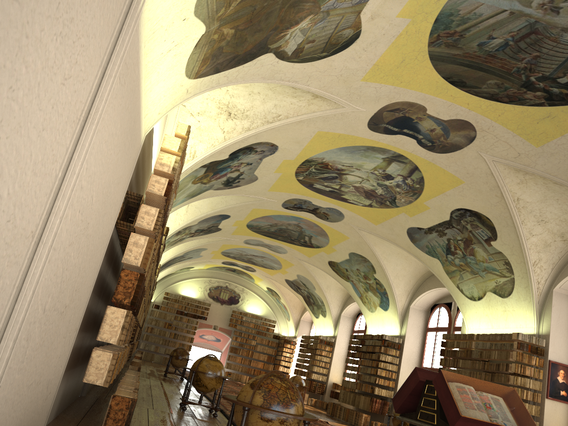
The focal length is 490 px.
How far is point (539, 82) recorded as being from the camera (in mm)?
9029

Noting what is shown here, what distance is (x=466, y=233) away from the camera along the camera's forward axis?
14.9 metres

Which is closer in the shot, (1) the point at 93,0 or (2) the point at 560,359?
(1) the point at 93,0

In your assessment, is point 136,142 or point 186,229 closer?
point 136,142

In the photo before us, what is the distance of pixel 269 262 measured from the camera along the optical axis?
29.8m

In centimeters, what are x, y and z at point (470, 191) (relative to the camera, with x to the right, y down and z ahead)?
(502, -85, 1323)

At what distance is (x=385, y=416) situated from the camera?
66.3 feet

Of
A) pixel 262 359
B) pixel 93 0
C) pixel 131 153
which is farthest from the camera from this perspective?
pixel 262 359

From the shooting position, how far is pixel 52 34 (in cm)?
265

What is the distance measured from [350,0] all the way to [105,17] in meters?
4.61

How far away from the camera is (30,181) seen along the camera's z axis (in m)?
3.01

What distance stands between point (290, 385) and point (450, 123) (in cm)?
740

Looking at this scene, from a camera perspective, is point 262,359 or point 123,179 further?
point 262,359

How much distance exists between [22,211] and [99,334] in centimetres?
424

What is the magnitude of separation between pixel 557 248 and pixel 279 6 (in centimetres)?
1063

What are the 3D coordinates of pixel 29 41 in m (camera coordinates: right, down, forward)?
(-1.23, -0.87, 2.37)

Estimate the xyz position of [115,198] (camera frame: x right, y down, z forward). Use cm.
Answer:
(-210, -31, 612)

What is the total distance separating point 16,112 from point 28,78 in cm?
18

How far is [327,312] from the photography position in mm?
28978

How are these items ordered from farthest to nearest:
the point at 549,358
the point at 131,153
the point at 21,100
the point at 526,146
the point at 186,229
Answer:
1. the point at 186,229
2. the point at 549,358
3. the point at 526,146
4. the point at 131,153
5. the point at 21,100

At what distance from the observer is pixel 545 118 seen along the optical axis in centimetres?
982

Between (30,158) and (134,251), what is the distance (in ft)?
14.6

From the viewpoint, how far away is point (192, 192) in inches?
569
